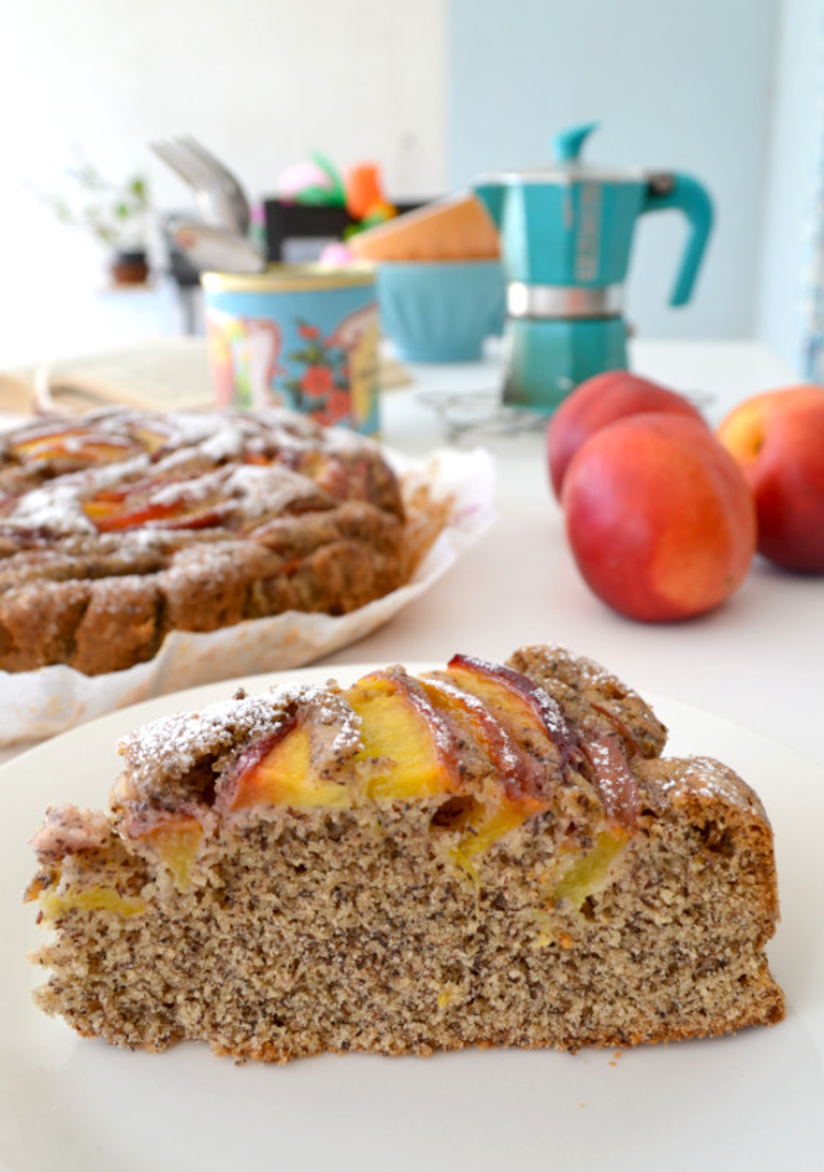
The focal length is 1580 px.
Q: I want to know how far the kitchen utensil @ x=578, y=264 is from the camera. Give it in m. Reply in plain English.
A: From the viewpoint of this photo, the kitchen utensil @ x=578, y=264 is 0.79 meters away.
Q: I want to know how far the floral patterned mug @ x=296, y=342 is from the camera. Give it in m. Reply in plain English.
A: From the viewpoint of this photo, the floral patterned mug @ x=296, y=342 is 0.71 meters away.
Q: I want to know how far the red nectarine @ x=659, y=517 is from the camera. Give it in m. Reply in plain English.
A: From the viewpoint of this photo, the red nectarine @ x=659, y=517 is 0.56 meters away.
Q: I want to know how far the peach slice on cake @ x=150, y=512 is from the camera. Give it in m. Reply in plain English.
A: From the viewpoint of this photo, the peach slice on cake @ x=150, y=512 is 0.56 meters away.
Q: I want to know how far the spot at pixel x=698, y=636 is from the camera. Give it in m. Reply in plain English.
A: From the viewpoint of this photo, the spot at pixel x=698, y=636 is 0.57 meters away.
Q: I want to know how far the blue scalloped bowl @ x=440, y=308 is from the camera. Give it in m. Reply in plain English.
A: From the viewpoint of this photo, the blue scalloped bowl @ x=440, y=308 is 0.95 meters away.
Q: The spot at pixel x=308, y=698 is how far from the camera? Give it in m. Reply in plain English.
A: Along the camera's viewing axis, the spot at pixel x=308, y=698 is 0.43 meters out.
